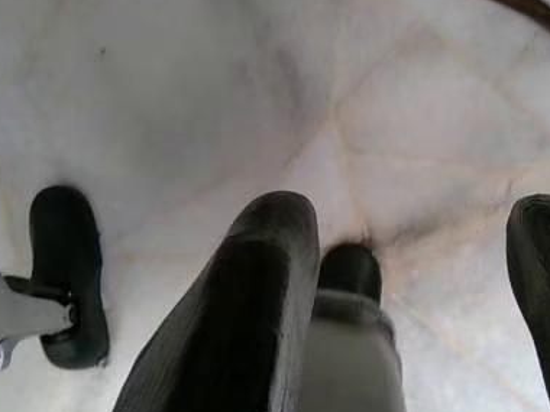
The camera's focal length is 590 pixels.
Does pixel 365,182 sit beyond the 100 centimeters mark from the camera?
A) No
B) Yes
A)

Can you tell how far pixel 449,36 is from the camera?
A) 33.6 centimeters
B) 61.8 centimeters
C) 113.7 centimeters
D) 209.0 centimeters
B)

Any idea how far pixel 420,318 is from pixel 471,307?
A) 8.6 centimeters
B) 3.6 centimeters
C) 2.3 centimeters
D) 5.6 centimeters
D)

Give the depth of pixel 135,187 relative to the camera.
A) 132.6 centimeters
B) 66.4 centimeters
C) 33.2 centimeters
B)

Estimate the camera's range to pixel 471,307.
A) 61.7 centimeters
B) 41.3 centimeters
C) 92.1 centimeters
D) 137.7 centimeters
A)

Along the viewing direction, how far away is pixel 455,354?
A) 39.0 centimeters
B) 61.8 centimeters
B)

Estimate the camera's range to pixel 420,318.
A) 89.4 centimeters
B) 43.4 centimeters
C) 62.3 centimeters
C)

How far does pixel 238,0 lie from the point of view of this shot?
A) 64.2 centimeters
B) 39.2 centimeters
A)

